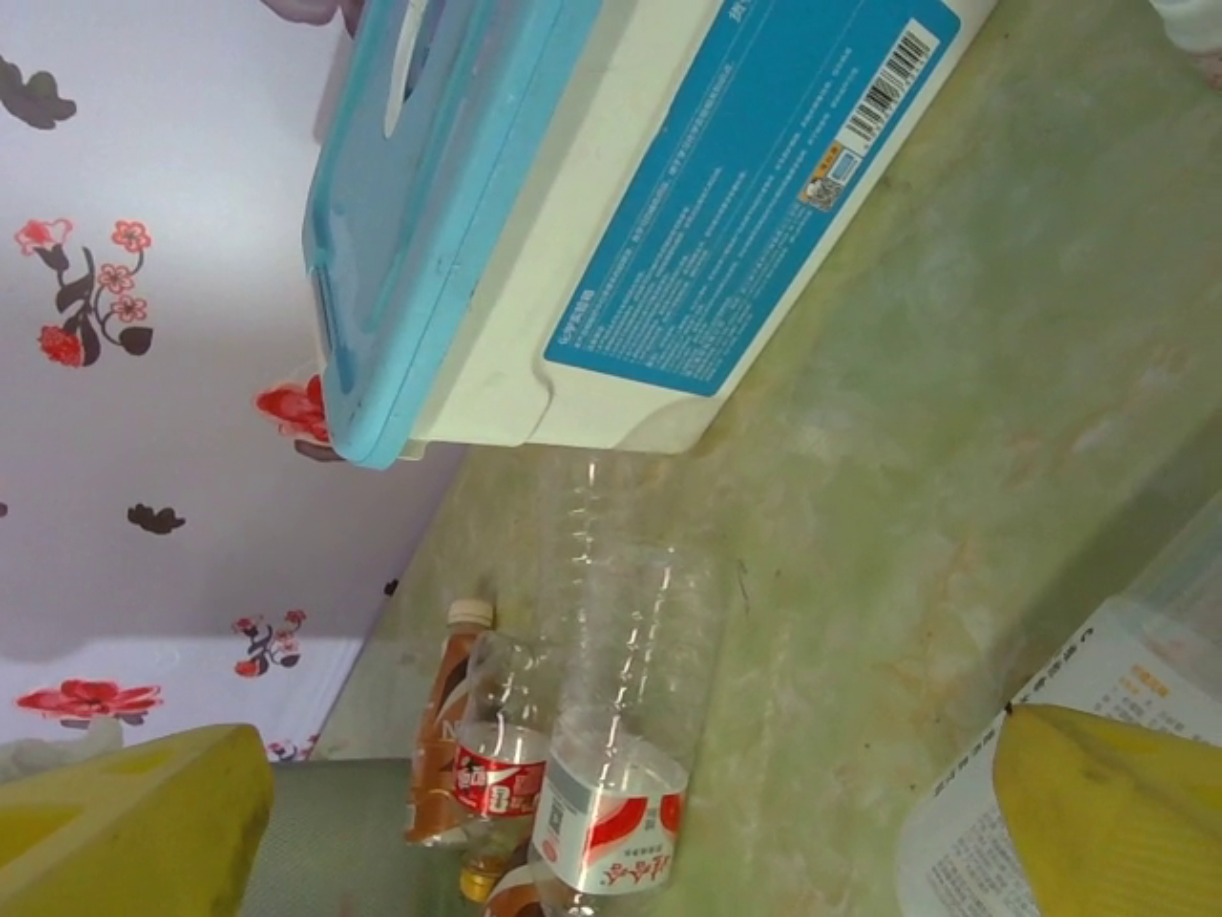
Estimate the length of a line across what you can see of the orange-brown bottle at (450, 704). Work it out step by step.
Actual size ≈ 16.1 cm
Endpoints: (433, 844), (464, 600)
Size in pixels = sqrt((464 - 433)^2 + (844 - 600)^2) = 246 px
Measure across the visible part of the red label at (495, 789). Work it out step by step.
Actual size ≈ 3.0 cm
Endpoints: (491, 814), (500, 764)
Size in pixels = sqrt((500 - 491)^2 + (814 - 764)^2) = 51 px
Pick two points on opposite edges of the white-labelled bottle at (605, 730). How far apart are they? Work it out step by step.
Actual size ≈ 7.3 cm
Endpoints: (556, 720), (696, 749)
Size in pixels = sqrt((696 - 556)^2 + (749 - 720)^2) = 143 px
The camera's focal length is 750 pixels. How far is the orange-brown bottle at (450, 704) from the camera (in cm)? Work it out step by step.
Distance from the camera = focal length * actual size / size in pixels = 750 * 16.1 / 246 = 49.1 cm
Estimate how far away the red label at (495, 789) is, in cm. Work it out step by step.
Distance from the camera = focal length * actual size / size in pixels = 750 * 3.0 / 51 = 44.1 cm
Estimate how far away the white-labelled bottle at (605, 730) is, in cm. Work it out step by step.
Distance from the camera = focal length * actual size / size in pixels = 750 * 7.3 / 143 = 38.3 cm
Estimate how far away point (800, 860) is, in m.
0.31
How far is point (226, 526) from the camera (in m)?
0.64
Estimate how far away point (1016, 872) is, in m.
0.18
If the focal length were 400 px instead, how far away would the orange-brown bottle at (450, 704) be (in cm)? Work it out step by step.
Distance from the camera = focal length * actual size / size in pixels = 400 * 16.1 / 246 = 26.2 cm
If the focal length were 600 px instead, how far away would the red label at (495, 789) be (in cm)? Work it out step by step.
Distance from the camera = focal length * actual size / size in pixels = 600 * 3.0 / 51 = 35.3 cm
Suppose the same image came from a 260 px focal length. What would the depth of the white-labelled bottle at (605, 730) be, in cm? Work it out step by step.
Distance from the camera = focal length * actual size / size in pixels = 260 * 7.3 / 143 = 13.3 cm
